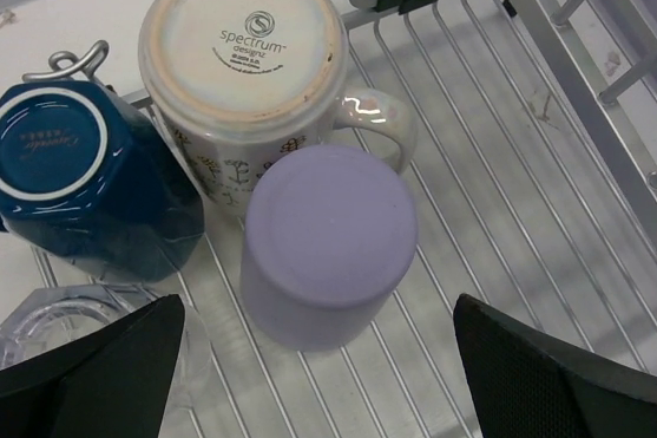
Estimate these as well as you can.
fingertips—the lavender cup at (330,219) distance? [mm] 29
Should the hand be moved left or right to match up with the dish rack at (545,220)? right
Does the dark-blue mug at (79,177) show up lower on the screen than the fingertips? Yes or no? No
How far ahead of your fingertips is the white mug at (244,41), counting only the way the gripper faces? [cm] 10.0
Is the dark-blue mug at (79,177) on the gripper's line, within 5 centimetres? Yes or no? No
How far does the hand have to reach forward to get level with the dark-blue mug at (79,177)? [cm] 4.8
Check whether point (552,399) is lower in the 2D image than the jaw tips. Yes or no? Yes
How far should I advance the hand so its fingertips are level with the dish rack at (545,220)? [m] 0.156
